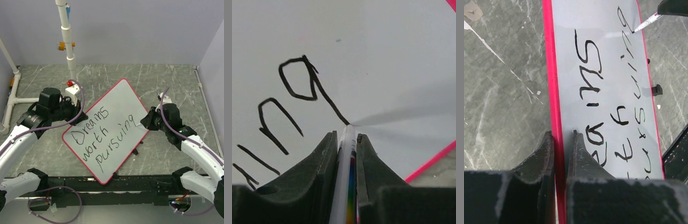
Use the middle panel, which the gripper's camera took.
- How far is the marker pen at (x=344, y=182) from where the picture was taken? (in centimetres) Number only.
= 10.5
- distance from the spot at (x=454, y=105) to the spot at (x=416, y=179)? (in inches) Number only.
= 3.4
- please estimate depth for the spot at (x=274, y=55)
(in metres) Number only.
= 0.184
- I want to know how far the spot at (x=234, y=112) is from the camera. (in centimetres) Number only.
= 21.2
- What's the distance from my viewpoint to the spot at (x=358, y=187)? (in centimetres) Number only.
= 8.0
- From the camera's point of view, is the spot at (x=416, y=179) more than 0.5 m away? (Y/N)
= N.
